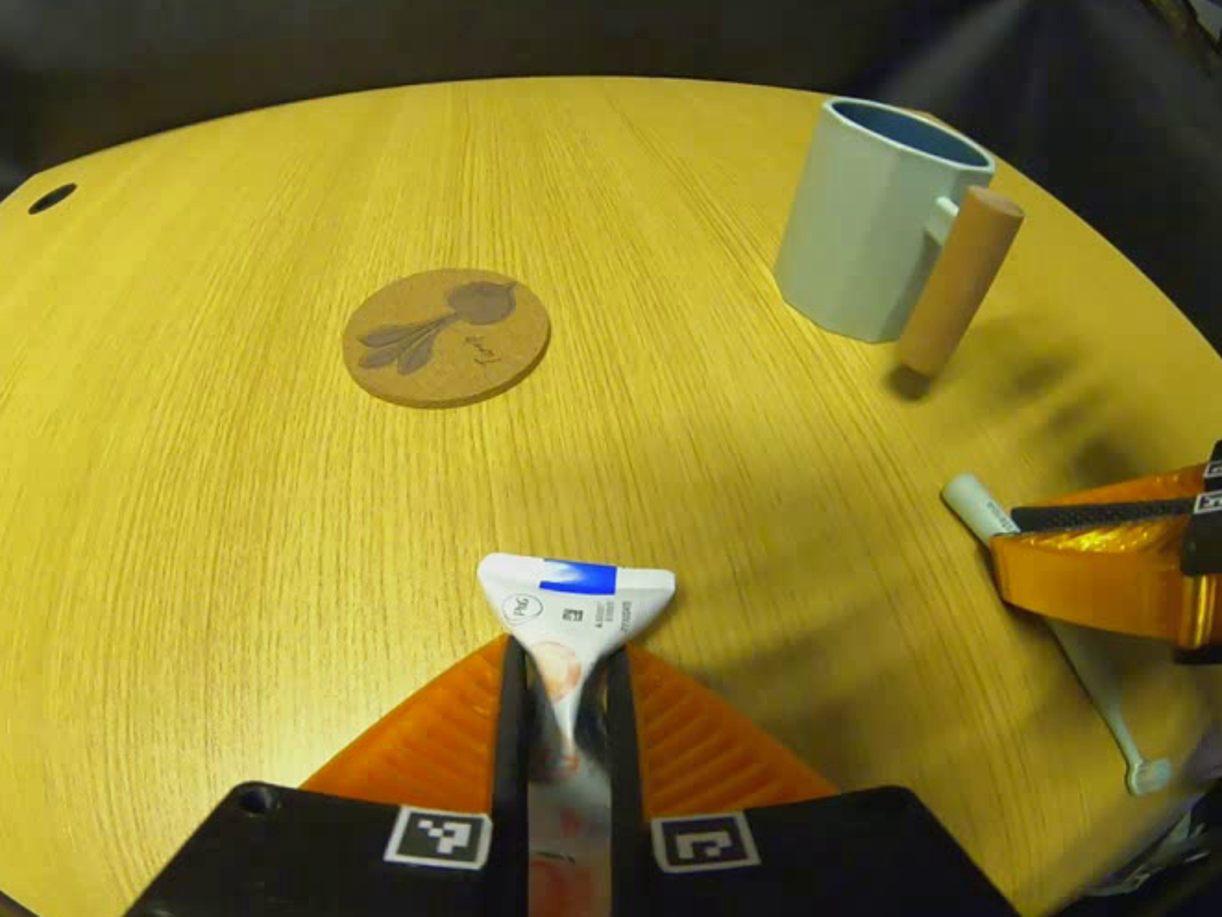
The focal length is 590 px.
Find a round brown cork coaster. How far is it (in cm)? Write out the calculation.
Position in the image: (448, 331)
Endpoints: (344, 337), (548, 337)
Size in pixels = 548 - 344 = 204 px
True size ≈ 7.9 cm
Distance from the camera = focal length · true size / size in pixels = 590 · 7.9 / 204 = 22.8 cm
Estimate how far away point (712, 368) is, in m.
0.22
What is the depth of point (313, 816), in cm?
6.2
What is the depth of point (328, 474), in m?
0.18
